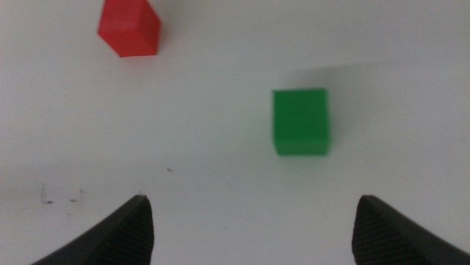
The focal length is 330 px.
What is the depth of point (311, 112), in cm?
29.6
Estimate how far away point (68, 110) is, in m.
0.408
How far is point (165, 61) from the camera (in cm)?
40.4
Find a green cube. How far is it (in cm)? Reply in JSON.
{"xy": [300, 121], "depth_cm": 29.6}
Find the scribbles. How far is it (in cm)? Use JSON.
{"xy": [59, 195], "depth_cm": 37.5}
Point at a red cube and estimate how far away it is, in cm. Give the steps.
Location: (130, 27)
Opposite edges: (98, 28), (160, 28)
Size in the image = 160 - 98 = 62 px
Actual size ≈ 7.3 cm
Depth = focal length · actual size / size in the image = 330 · 7.3 / 62 = 38.9 cm
